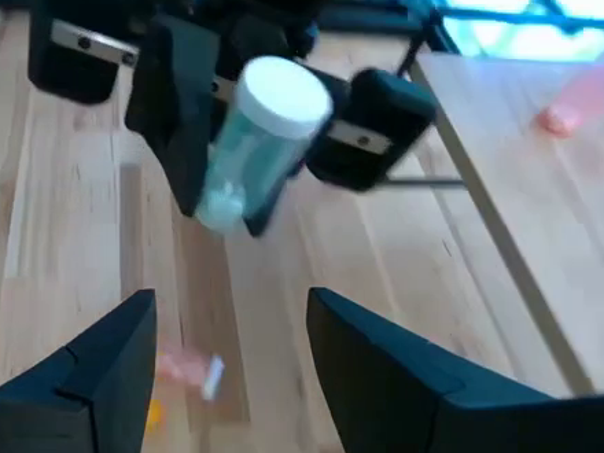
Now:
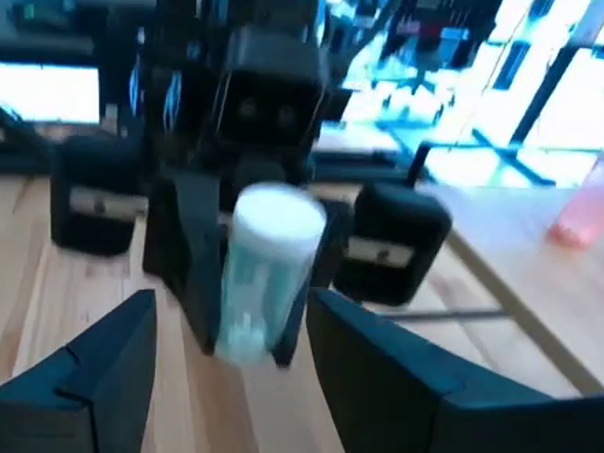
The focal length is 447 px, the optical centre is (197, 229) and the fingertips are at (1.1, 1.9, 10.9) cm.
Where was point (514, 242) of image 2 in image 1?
[497, 127]
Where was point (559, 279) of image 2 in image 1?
[529, 169]
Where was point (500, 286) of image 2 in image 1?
[470, 174]
